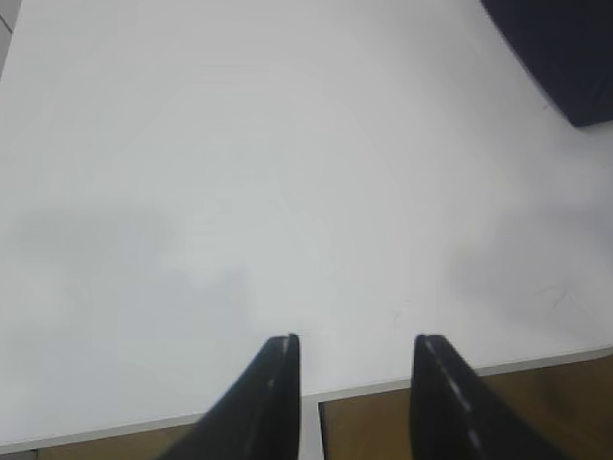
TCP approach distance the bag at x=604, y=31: 216 mm
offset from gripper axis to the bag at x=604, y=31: Right 129 mm; up 61 mm
